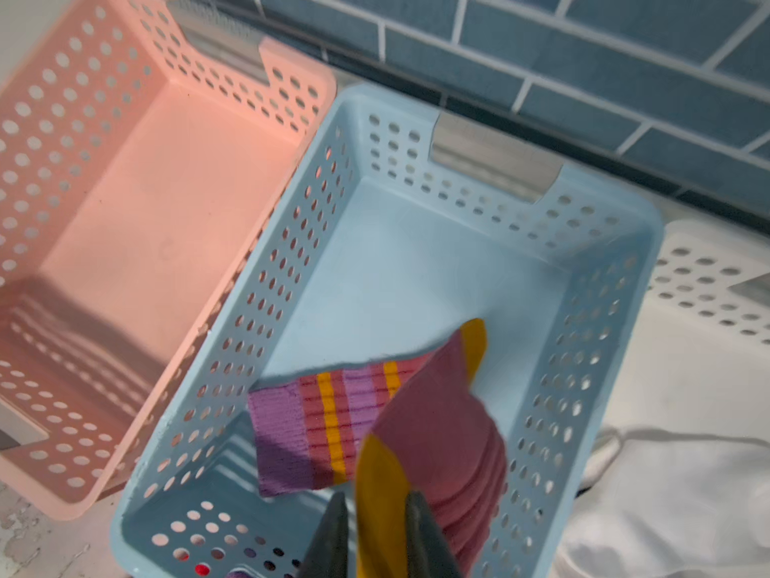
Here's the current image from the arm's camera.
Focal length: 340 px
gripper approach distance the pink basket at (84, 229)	0.232 m.
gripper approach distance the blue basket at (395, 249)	0.214 m.
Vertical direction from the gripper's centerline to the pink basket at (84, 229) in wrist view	Up.
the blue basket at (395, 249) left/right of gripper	Right.
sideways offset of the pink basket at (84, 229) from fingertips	Left 0.252 m.
